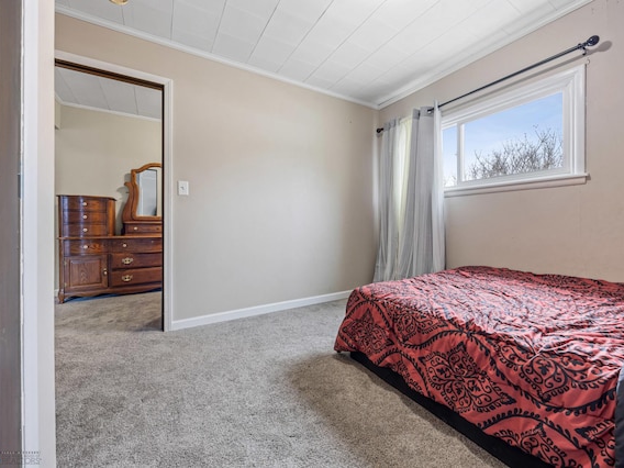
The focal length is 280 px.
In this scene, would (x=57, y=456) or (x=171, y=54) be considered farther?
(x=171, y=54)

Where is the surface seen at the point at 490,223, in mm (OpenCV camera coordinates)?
(1579, -92, 2372)

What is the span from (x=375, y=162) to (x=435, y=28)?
1638 millimetres

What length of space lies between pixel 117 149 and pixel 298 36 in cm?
312

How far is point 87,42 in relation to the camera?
222 cm

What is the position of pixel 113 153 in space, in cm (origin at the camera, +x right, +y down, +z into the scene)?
(-271, -111, 402)

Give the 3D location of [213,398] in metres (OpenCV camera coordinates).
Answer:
(-0.52, 0.88, 1.54)

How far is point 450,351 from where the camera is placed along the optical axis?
123cm

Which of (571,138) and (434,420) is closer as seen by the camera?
(434,420)

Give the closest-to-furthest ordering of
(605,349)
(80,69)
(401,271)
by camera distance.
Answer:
(605,349)
(80,69)
(401,271)

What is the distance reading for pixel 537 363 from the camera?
3.09 ft

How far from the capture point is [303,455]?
113 centimetres

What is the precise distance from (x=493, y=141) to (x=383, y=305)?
6.38 ft

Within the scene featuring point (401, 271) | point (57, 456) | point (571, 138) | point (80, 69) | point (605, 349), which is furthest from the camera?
point (401, 271)

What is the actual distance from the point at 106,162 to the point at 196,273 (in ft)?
8.43

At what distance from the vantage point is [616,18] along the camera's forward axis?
166cm

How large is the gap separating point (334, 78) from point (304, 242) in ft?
5.90

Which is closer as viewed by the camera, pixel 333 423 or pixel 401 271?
pixel 333 423

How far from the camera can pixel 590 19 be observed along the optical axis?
5.82 feet

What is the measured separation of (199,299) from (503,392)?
238 centimetres

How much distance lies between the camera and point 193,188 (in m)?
2.61

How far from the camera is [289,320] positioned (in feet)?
8.94

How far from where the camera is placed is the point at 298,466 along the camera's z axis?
1.08 metres
